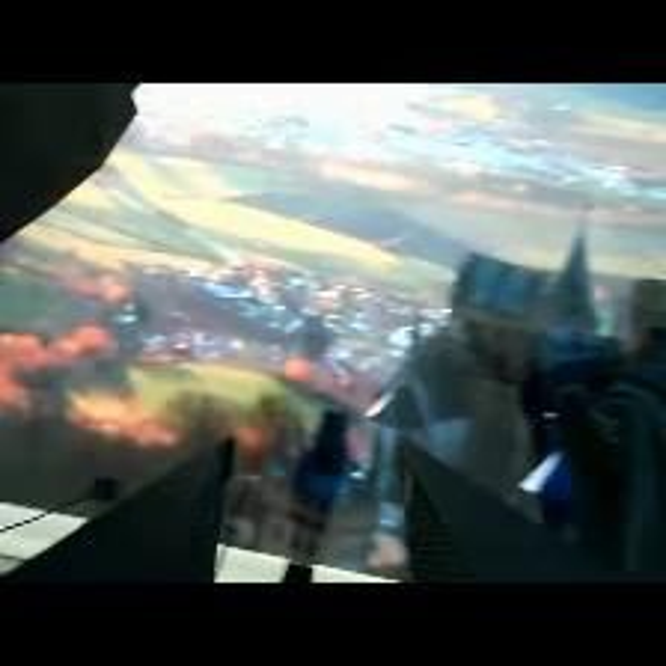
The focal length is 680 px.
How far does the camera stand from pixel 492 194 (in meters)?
0.457

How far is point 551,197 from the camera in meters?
0.459

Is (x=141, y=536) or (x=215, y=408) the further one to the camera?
(x=215, y=408)

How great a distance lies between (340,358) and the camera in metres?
0.449

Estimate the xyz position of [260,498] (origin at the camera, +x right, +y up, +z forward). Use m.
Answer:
(-0.020, -0.084, 0.446)

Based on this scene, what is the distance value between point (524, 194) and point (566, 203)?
2.9cm

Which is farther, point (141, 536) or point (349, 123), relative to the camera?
point (349, 123)

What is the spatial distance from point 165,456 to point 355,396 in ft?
0.428

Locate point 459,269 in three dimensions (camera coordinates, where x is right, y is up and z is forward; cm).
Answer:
(11.3, 6.7, 45.4)

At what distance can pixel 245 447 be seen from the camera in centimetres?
44.6

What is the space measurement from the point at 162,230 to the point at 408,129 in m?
0.177

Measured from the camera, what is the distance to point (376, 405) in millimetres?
449

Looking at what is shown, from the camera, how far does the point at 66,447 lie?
441 mm

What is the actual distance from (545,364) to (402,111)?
193mm

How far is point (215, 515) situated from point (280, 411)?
0.298 meters

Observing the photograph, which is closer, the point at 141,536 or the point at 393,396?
the point at 141,536

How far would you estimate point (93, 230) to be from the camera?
0.442 m

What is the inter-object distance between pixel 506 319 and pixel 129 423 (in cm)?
25.8

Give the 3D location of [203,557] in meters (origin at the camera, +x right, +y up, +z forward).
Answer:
(-0.018, -0.038, 0.139)

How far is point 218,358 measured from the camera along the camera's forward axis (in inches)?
17.50

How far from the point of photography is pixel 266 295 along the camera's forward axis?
0.447m
